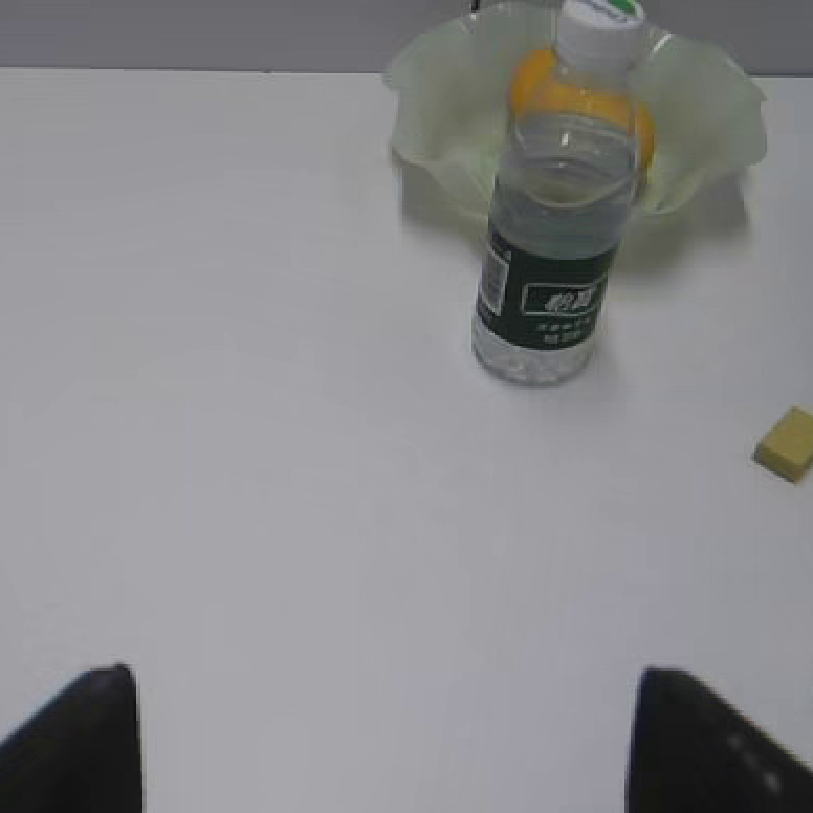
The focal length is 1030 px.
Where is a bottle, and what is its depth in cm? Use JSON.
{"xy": [564, 189], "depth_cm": 42.3}
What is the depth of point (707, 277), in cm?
55.7
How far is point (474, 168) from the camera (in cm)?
61.8
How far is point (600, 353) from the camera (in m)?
0.516
